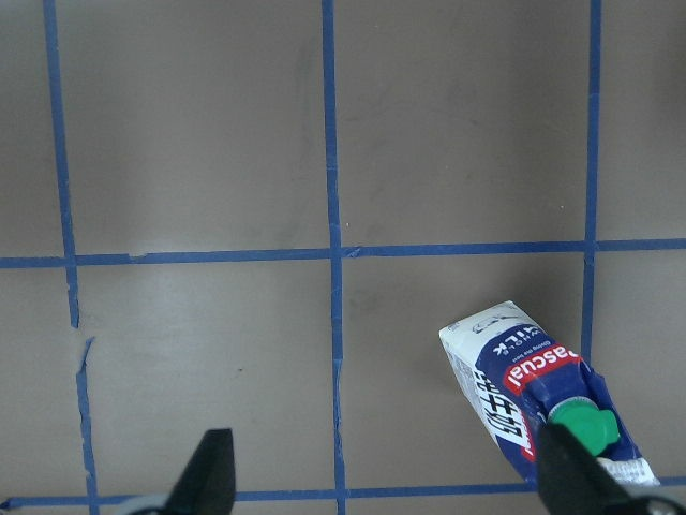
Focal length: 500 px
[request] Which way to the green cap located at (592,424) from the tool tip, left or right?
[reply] right
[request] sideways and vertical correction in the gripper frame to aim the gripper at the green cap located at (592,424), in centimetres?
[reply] right 13, then down 5
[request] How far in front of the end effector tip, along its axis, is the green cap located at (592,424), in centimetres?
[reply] 12
